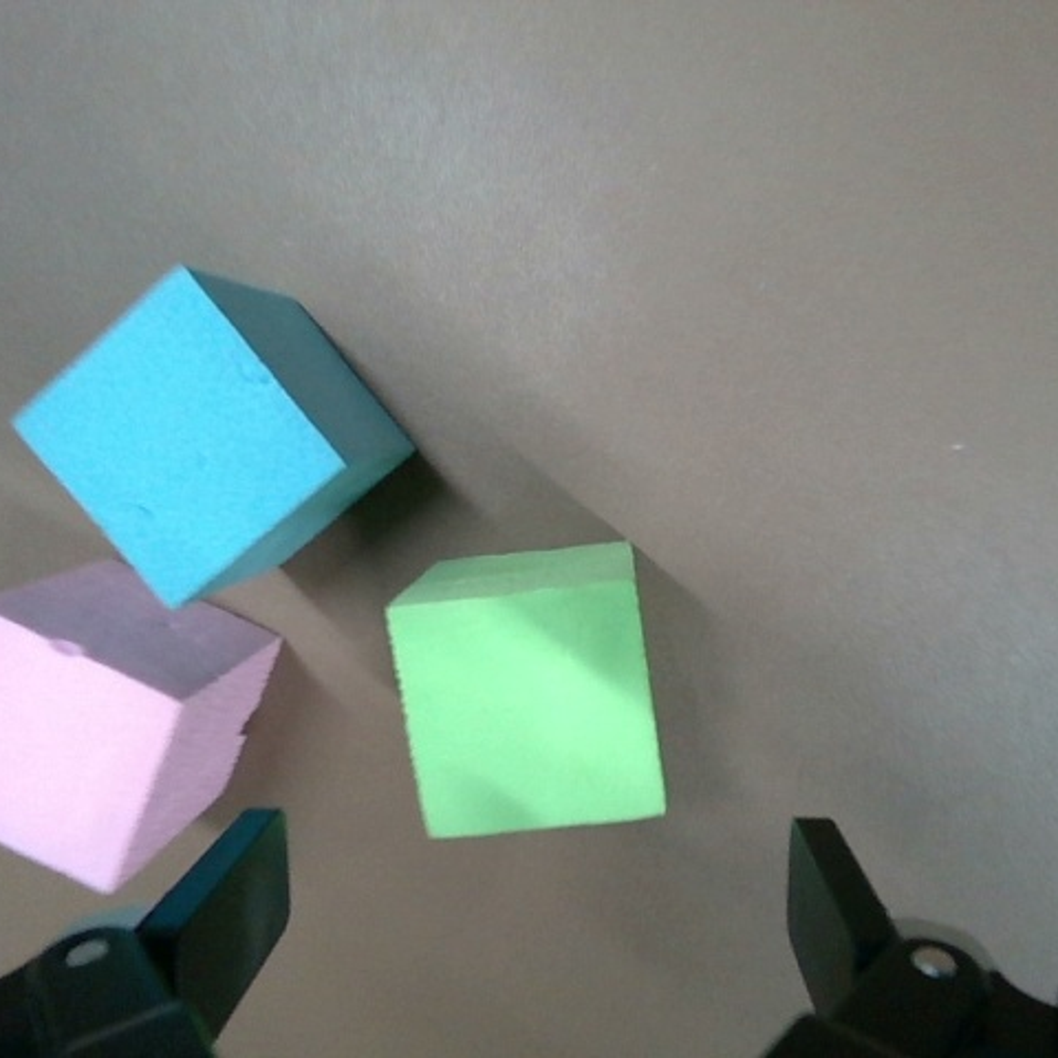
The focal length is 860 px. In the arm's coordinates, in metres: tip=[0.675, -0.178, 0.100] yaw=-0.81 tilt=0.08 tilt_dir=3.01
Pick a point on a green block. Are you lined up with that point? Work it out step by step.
Green block: at (525, 691)
Spot straight below the gripper: (562, 768)
Offset right in the picture ≈ -0.009 m
Offset up in the picture ≈ 0.020 m
Picture right, in the arm's axes = (cos(yaw), sin(yaw)) = (cos(-0.81), sin(-0.81)) = (0.689, -0.724)
Picture up, in the arm's axes = (-sin(yaw), cos(yaw)) = (0.724, 0.689)
Move = offset right × picture right + offset up × picture up = -0.009 × (0.689, -0.724) + 0.020 × (0.724, 0.689) = (0.008, 0.020) m
Goal = tip + move = (0.675, -0.178) + (0.008, 0.020) = (0.683, -0.158) m
Length of the move = √(0.008² + 0.020²) = 0.022 m
Lined up (within 0.02 m)? 0.022 ≥ 0.02, so no
